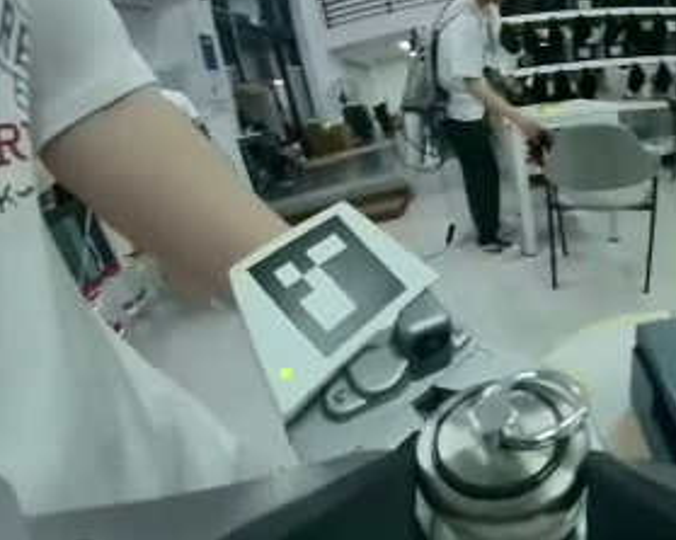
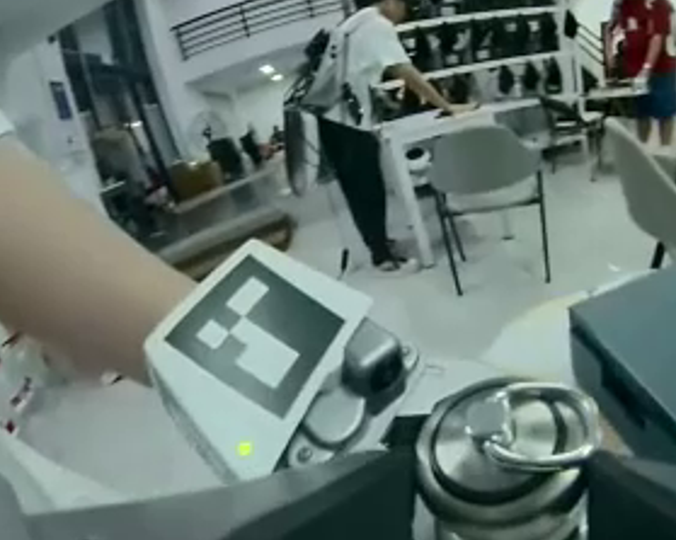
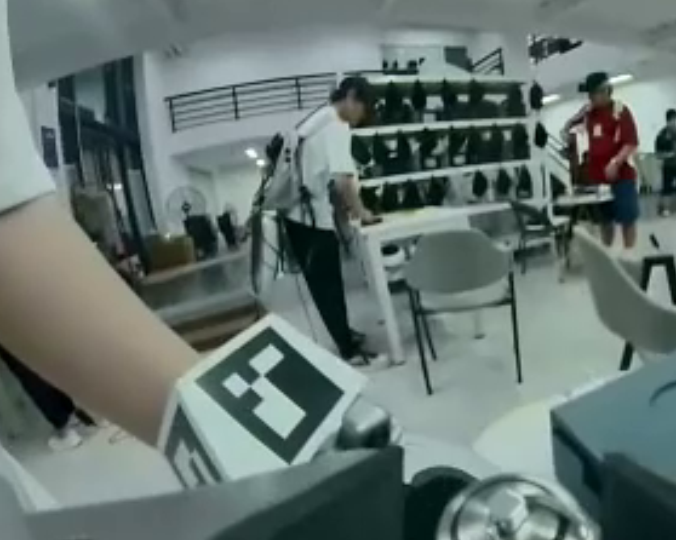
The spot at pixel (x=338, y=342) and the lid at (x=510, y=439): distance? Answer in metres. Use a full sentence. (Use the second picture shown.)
The direct distance between the spot at pixel (x=338, y=342) and the lid at (x=510, y=439) works out to 0.09 m.
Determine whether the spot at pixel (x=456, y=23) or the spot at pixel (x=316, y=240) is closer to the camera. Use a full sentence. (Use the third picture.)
Comparing the spot at pixel (x=456, y=23) with the spot at pixel (x=316, y=240), the nearer to the camera is the spot at pixel (x=316, y=240).
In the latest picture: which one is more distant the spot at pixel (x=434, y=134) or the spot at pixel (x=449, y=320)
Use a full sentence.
Given the spot at pixel (x=434, y=134) and the spot at pixel (x=449, y=320), the farther one from the lens is the spot at pixel (x=434, y=134).
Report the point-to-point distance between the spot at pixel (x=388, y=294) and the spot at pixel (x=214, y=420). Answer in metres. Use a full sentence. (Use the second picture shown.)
Measured point to point, the spot at pixel (x=388, y=294) and the spot at pixel (x=214, y=420) are 1.90 m apart.
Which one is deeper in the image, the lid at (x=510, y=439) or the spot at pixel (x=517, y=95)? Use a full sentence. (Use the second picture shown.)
Looking at the spot at pixel (x=517, y=95) and the lid at (x=510, y=439), the one further back is the spot at pixel (x=517, y=95).
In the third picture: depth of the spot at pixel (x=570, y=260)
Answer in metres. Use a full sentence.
Along the camera's viewing axis, the spot at pixel (x=570, y=260) is 3.05 m out.
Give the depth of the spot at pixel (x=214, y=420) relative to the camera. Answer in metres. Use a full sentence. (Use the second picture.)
The camera sees the spot at pixel (x=214, y=420) at a depth of 0.14 m.
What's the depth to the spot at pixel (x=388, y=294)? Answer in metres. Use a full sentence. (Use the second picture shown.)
The depth of the spot at pixel (x=388, y=294) is 2.01 m.
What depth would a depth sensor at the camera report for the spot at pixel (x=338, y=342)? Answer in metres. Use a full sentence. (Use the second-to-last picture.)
The spot at pixel (x=338, y=342) lies at roughly 0.16 m from the camera.
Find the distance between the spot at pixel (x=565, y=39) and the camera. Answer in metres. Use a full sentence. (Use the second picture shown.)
The distance between the lens and the spot at pixel (x=565, y=39) is 2.65 m.
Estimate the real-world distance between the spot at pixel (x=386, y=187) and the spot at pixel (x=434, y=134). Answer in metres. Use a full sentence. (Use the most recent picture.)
The estimated distance from the spot at pixel (x=434, y=134) to the spot at pixel (x=386, y=187) is 0.68 m.
